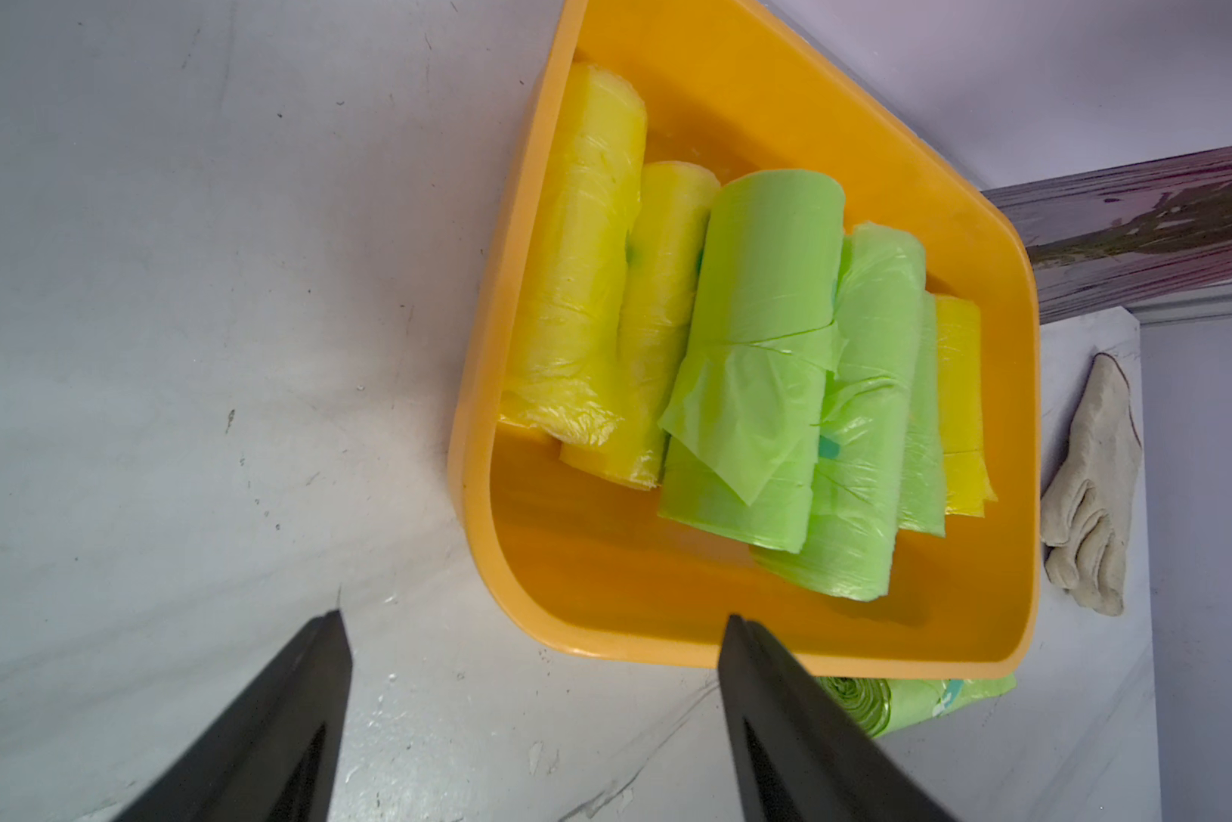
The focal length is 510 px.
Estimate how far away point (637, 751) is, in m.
0.238
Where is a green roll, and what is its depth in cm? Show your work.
Position in the image: (840, 565)
Edges: (814, 590), (918, 241)
Size in the image = √((918 − 814)² + (590 − 241)²) = 364 px
Physical size ≈ 13.7 cm
Depth = focal length × physical size / size in the image = 510 × 13.7 / 364 = 19.2 cm
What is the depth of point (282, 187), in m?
0.189
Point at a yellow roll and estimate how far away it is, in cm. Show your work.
Position in the image: (679, 187)
Edges: (606, 478), (697, 165)
Size in the image = √((697 − 606)² + (478 − 165)²) = 326 px
Physical size ≈ 13.0 cm
Depth = focal length × physical size / size in the image = 510 × 13.0 / 326 = 20.3 cm
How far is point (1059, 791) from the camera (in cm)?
42.4
